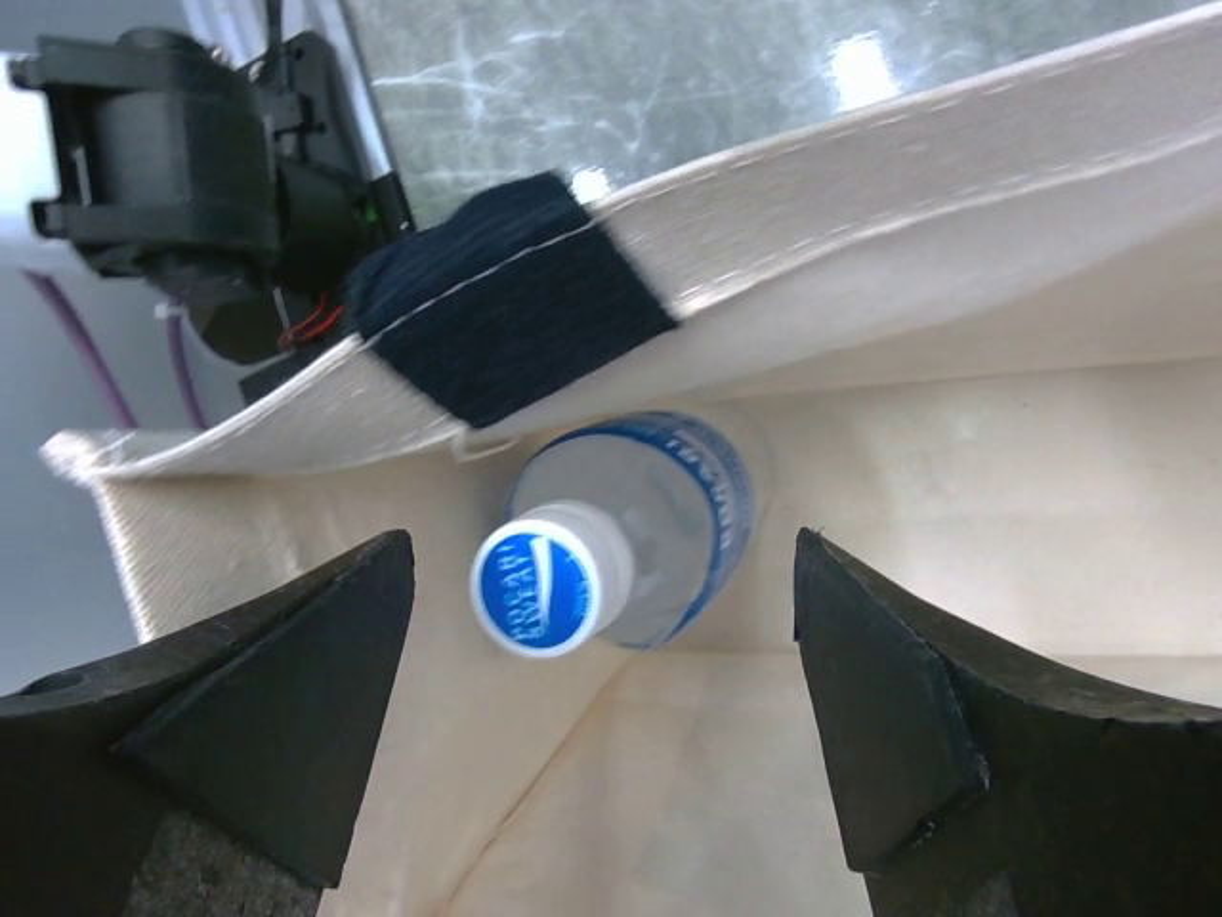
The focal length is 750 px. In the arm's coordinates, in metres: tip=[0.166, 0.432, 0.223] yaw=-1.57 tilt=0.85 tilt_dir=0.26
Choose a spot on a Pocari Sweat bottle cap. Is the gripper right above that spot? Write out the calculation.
Pocari Sweat bottle cap: pixel (554, 572)
Spot straight below the gripper: (606, 543)
Error right in the image ≈ -0.009 m
Error up in the image ≈ -0.005 m
Image right, in the arm's axes = (cos(yaw), sin(yaw)) = (cos(-1.57), sin(-1.57)) = (0.001, -1.000)
Image up, in the arm's axes = (-sin(yaw), cos(yaw)) = (1.000, 0.001)
Move = error right × image right + error up × image up = -0.009 × (0.001, -1.000) + (-0.005) × (1.000, 0.001) = (-0.005, 0.009) m
Target = tip + move = (0.166, 0.432) + (-0.005, 0.009) = (0.161, 0.441) m
Distance to move = √((-0.005)² + 0.009²) = 0.010 m
Lined up (within 0.02 m)? 0.010 < 0.02, so yes
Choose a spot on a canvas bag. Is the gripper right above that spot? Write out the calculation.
Canvas bag: pixel (951, 287)
Spot straight below the gripper: (606, 543)
Error right in the image ≈ 0.064 m
Error up in the image ≈ 0.048 m
Image right, in the arm's axes = (cos(yaw), sin(yaw)) = (cos(-1.57), sin(-1.57)) = (0.001, -1.000)
Image up, in the arm's axes = (-sin(yaw), cos(yaw)) = (1.000, 0.001)
Move = error right × image right + error up × image up = 0.064 × (0.001, -1.000) + 0.048 × (1.000, 0.001) = (0.048, -0.064) m
Target = tip + move = (0.166, 0.432) + (0.048, -0.064) = (0.214, 0.368) m
Distance to move = √(0.048² + (-0.064)²) = 0.080 m
Lined up (within 0.02 m)? 0.080 ≥ 0.02, so no
